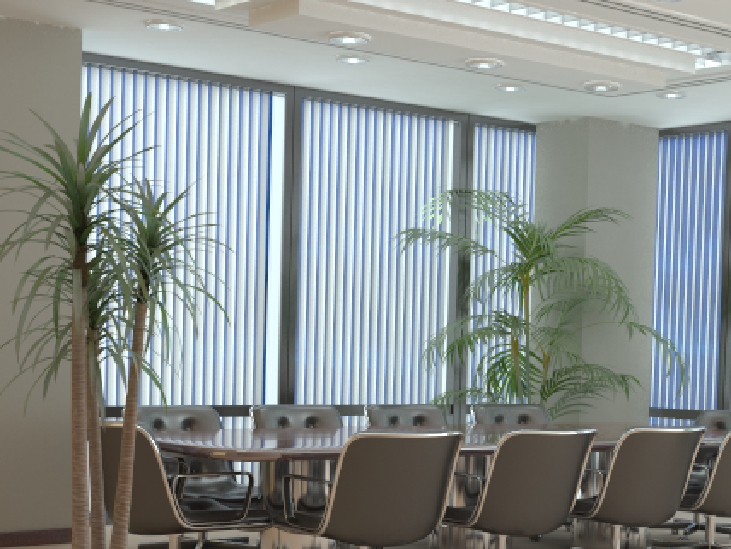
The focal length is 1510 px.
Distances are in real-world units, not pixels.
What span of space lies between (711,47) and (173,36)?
126 inches

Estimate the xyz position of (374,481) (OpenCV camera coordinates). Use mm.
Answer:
(43, 942, 6826)

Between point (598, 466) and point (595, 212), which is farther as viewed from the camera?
point (595, 212)

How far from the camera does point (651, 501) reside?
787 centimetres

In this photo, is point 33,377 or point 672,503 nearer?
point 672,503

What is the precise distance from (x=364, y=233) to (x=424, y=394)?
1343mm

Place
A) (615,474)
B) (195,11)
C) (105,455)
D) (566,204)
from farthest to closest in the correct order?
1. (566,204)
2. (195,11)
3. (615,474)
4. (105,455)

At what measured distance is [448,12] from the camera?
26.3ft

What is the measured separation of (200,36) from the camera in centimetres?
927

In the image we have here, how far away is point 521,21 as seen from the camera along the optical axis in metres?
8.34

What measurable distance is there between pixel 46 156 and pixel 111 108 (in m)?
5.40

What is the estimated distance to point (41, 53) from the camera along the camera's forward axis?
9069 millimetres

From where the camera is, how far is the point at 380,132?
11.5 m

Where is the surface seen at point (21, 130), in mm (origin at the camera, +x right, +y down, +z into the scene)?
(-1970, -812, 8978)

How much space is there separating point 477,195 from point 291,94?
166 centimetres

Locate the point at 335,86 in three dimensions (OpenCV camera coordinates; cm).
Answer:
(-20, -131, 1084)

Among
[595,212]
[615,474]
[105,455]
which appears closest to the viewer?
[105,455]

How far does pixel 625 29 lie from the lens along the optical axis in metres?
8.58

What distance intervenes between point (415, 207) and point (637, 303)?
1969mm

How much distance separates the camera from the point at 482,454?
7656 millimetres

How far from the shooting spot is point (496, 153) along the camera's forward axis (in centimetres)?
1222

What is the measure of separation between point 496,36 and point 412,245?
11.4 feet

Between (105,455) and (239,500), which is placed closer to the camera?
(105,455)
